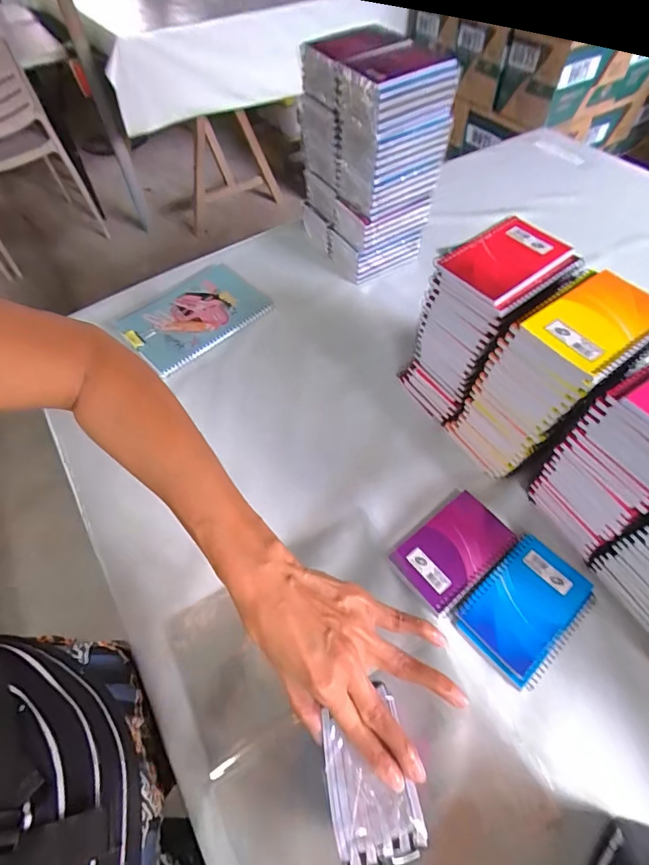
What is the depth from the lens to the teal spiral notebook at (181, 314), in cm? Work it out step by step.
Edges: (135, 351), (247, 281)
Physical span across the view ≈ 21.6 cm
Apparent span = √((247 - 135)² + (351 - 281)²) = 132 px
Focal length ≈ 440 px
Distance from the camera = focal length · physical span / apparent span = 440 · 21.6 / 132 = 72.0 cm
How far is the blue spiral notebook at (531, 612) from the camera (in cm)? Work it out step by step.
Edges: (565, 561), (484, 656)
Physical span across the view ≈ 13.2 cm
Apparent span = √((565 - 484)² + (656 - 561)²) = 125 px
Distance from the camera = focal length · physical span / apparent span = 440 · 13.2 / 125 = 46.5 cm
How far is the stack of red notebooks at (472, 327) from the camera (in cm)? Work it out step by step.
Edges: (544, 231), (408, 391)
Physical span across the view ≈ 26.6 cm
Apparent span = √((544 - 408)² + (391 - 231)²) = 210 px
Distance from the camera = focal length · physical span / apparent span = 440 · 26.6 / 210 = 55.7 cm
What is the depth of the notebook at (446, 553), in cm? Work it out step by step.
Edges: (490, 511), (413, 589)
Physical span across the view ≈ 12.6 cm
Apparent span = √((490 - 413)² + (589 - 511)²) = 110 px
Distance from the camera = focal length · physical span / apparent span = 440 · 12.6 / 110 = 50.4 cm
